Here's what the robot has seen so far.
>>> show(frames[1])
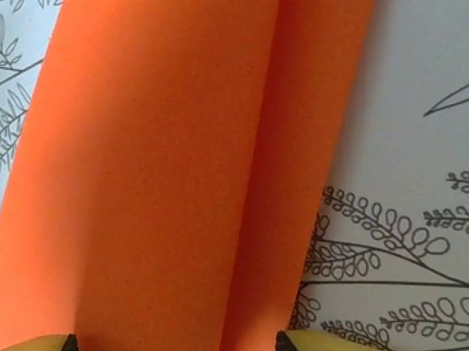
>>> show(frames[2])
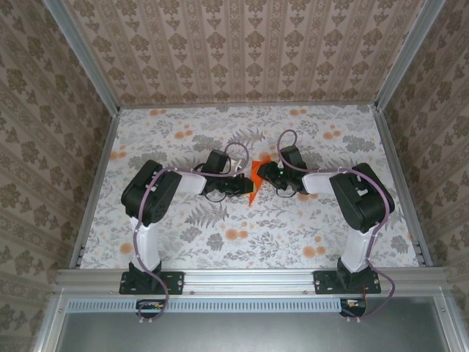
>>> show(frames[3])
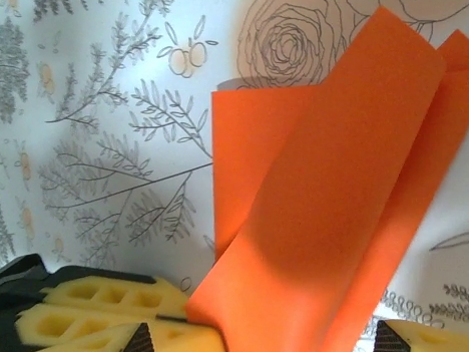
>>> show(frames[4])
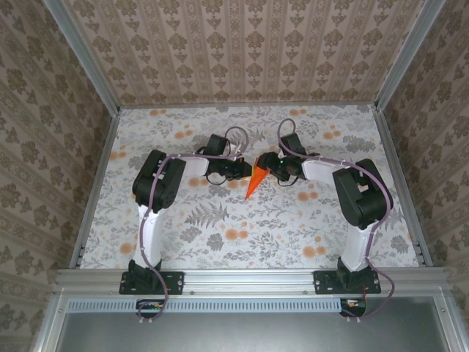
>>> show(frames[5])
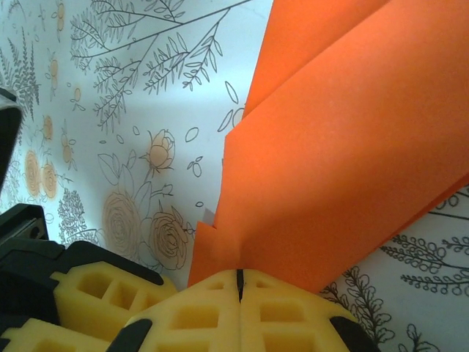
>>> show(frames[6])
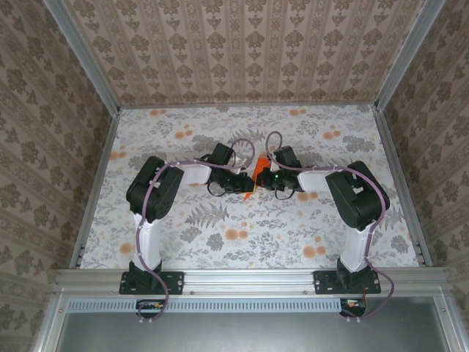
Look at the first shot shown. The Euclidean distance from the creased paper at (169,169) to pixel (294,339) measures 34 millimetres.
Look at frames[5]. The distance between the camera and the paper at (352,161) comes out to 67 millimetres.
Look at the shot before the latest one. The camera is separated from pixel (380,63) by 62 millimetres.
